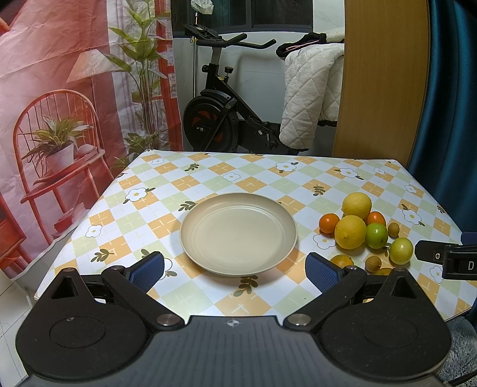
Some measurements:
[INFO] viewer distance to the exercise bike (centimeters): 140
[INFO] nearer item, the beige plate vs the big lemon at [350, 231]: big lemon
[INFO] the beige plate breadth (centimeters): 20
